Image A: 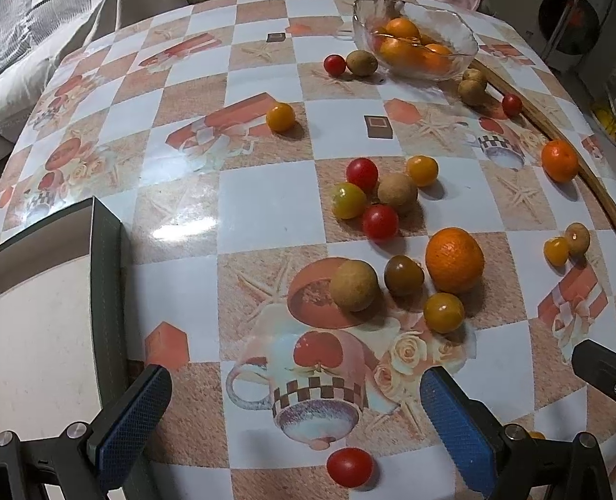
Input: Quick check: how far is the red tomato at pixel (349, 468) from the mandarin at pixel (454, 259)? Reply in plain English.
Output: I'd say 4.7 inches.
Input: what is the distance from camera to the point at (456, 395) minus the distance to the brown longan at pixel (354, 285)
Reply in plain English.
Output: Roughly -2.7 inches.
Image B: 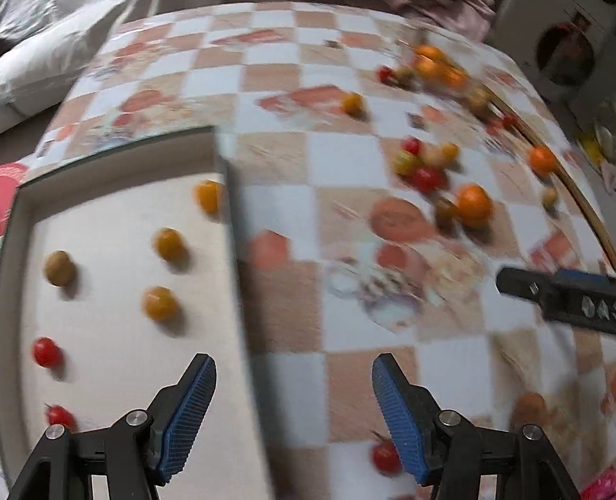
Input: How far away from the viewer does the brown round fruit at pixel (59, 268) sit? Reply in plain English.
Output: About 6.5 inches from the camera.
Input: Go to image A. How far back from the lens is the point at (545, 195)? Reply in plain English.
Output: Close to 7.8 inches.
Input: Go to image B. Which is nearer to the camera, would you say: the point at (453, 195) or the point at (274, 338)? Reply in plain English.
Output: The point at (274, 338) is in front.
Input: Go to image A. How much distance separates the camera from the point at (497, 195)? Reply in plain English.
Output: Somewhere near 7.7 inches.
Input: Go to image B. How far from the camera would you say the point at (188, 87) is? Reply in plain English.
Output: That's 11.2 inches.
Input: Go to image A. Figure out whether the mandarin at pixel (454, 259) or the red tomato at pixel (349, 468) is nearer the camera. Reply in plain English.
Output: Going with the red tomato.
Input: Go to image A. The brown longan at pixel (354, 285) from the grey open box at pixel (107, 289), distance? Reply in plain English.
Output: My estimate is 5.6 inches.
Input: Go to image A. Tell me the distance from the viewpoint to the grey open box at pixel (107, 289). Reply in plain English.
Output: Depth: 5.8 inches.
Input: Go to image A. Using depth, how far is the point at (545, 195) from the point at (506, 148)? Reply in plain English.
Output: ~2.1 inches
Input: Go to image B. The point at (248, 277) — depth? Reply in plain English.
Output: The point at (248, 277) sits about 8.0 inches away.
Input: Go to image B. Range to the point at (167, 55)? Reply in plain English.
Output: Estimated at 12.5 inches.
